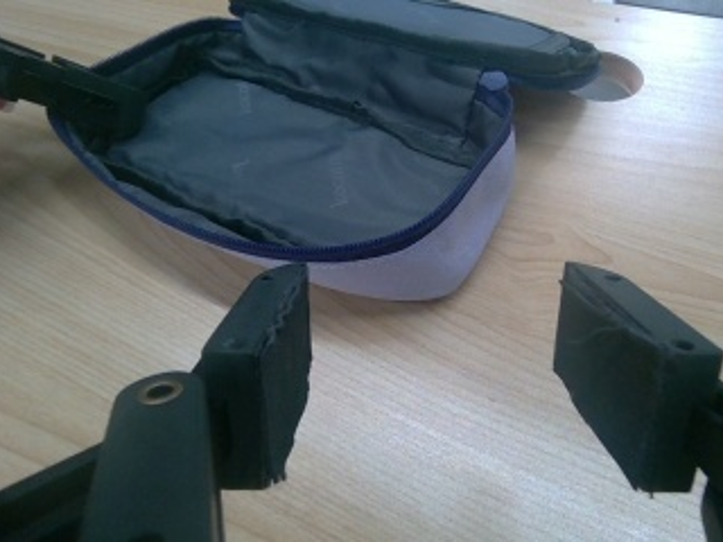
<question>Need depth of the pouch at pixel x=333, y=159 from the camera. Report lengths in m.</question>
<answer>about 0.247m</answer>
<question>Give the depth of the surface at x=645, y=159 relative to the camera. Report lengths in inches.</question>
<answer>about 9.3in</answer>
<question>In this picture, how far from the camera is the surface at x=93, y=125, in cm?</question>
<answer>about 25.7cm</answer>
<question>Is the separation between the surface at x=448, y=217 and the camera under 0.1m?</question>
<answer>no</answer>
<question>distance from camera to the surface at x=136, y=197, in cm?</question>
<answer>about 22.7cm</answer>
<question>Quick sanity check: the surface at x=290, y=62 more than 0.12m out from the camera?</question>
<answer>yes</answer>
